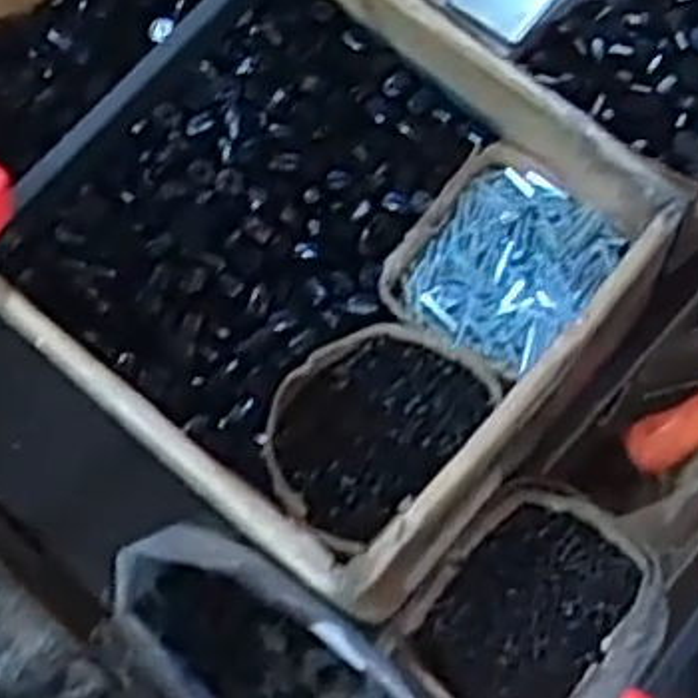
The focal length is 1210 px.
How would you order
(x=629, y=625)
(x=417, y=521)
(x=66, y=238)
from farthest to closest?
(x=66, y=238), (x=629, y=625), (x=417, y=521)

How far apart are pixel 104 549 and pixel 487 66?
48.8 cm

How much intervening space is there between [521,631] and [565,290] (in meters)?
0.243

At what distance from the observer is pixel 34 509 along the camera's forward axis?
1.022 m

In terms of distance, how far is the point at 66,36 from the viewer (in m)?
0.956

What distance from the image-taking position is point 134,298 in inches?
36.22

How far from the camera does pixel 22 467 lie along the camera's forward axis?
3.283 ft

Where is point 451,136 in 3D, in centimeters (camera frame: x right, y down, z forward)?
(7.9, -16.4, 92.3)

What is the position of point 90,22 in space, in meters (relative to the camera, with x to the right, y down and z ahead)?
(-0.210, -0.266, 0.993)

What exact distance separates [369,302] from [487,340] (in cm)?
9.3

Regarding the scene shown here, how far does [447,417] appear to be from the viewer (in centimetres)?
85.9

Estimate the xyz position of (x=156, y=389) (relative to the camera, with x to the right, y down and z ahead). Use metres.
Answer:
(-0.138, 0.029, 0.898)

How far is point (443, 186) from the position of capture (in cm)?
89.4

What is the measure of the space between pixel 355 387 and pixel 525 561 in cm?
17.5

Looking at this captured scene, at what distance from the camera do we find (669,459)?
0.924m

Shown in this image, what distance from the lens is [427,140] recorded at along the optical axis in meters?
0.926

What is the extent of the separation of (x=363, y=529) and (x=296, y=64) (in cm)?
35.9

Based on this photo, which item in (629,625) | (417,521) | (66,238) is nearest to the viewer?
(417,521)

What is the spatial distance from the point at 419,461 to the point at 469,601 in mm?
108

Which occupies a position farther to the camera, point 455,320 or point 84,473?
point 84,473

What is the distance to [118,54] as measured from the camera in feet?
3.168

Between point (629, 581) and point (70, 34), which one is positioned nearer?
point (629, 581)
